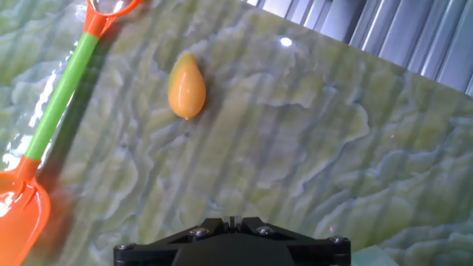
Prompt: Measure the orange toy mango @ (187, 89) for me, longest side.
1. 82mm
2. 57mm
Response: 1. 82mm

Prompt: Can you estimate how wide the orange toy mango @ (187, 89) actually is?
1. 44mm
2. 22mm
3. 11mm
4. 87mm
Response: 1. 44mm

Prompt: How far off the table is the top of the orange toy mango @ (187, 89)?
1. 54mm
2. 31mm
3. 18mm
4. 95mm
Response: 2. 31mm

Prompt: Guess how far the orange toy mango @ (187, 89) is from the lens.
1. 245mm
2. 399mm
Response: 2. 399mm

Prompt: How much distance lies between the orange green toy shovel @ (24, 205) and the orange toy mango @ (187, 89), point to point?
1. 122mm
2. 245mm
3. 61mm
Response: 2. 245mm

